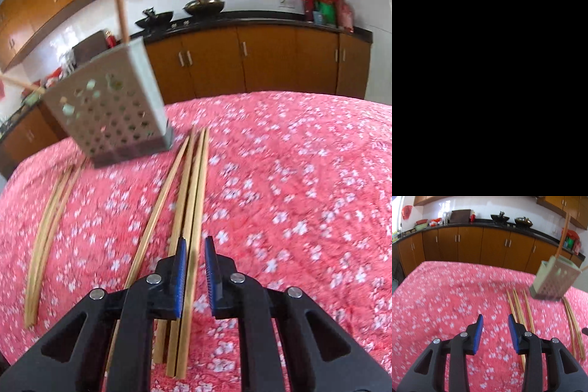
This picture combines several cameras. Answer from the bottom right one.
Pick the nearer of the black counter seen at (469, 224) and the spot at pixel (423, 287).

the spot at pixel (423, 287)

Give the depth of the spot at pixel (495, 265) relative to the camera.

about 145 cm

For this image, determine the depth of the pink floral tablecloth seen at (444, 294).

about 23 cm

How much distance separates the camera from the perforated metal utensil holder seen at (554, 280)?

about 21 cm

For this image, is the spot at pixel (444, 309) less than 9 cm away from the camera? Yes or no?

no

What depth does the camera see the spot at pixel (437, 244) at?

about 122 cm

